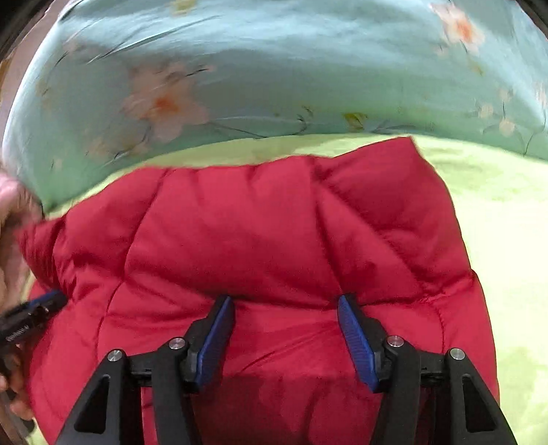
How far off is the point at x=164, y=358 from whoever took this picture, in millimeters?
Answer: 60 millimeters from the camera.
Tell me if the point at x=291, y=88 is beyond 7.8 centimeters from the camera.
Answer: Yes.
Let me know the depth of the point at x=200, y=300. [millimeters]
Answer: Roughly 114 millimeters.
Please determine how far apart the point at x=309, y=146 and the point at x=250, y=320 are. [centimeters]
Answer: Roughly 16.6 centimeters in a straight line.
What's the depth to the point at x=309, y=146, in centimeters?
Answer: Roughly 20.9 centimeters from the viewpoint.
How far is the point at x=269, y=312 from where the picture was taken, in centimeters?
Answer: Somewhere near 11.3 centimeters.
